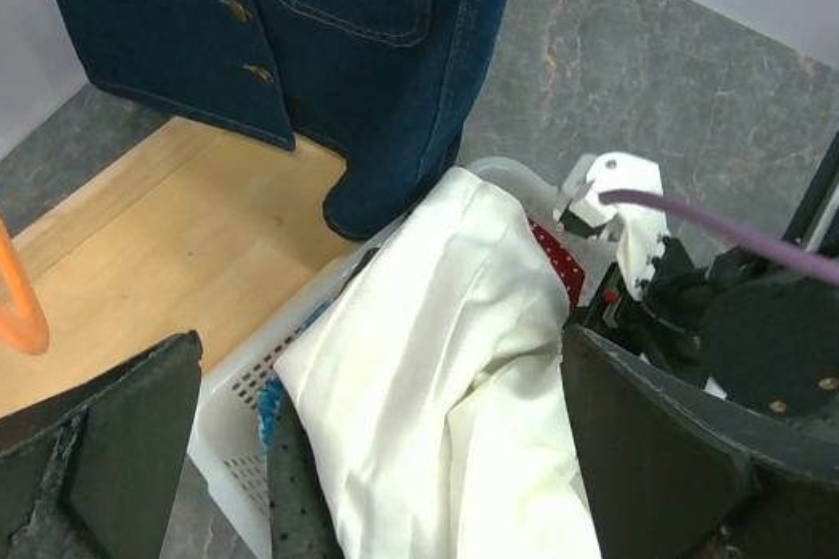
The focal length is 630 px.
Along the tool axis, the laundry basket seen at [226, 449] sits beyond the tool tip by 108 millimetres.
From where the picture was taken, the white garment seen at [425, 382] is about 393 millimetres away.
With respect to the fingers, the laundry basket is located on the left.
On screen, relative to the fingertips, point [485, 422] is lower.
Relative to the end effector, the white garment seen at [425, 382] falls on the right.
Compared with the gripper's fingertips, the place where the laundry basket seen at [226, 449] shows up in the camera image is lower.
